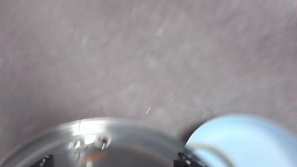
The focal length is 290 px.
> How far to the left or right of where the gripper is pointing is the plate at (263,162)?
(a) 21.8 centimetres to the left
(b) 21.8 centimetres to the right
b
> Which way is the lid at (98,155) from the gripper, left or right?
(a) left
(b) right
a
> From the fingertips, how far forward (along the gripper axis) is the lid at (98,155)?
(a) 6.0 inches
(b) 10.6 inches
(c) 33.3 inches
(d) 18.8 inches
a
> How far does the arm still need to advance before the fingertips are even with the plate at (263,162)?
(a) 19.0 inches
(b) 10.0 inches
b
